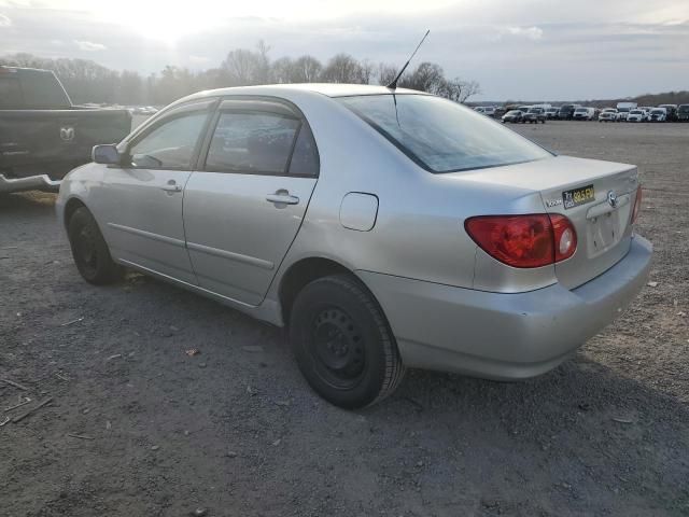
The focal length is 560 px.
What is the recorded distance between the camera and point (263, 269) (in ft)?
10.6

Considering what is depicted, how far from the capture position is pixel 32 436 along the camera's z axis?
2799 millimetres

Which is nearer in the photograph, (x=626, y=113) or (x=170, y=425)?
(x=170, y=425)

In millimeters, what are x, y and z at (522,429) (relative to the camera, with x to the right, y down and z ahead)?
(911, 872, 2855)

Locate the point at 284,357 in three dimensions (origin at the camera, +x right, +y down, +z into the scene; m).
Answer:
(-0.39, 0.64, 3.65)

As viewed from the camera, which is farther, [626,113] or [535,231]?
[626,113]

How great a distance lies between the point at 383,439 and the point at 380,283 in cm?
80

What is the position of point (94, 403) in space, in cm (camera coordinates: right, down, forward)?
(-138, 80, 309)

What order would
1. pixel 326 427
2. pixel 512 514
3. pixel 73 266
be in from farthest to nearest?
pixel 73 266 > pixel 326 427 > pixel 512 514

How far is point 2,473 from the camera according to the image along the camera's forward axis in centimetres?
254

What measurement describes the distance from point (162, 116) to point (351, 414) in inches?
103

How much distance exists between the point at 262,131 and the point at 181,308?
177cm

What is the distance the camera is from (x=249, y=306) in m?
3.48

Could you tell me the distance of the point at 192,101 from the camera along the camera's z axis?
3928 millimetres

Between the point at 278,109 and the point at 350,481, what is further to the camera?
the point at 278,109

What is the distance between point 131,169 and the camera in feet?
13.9

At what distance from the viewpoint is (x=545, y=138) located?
28781 millimetres

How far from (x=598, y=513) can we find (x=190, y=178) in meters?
2.93

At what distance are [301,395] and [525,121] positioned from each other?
59079mm

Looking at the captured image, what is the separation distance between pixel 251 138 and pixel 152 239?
1.22 m

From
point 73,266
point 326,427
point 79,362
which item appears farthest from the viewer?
point 73,266

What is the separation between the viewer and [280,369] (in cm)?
348

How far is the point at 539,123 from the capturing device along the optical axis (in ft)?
188
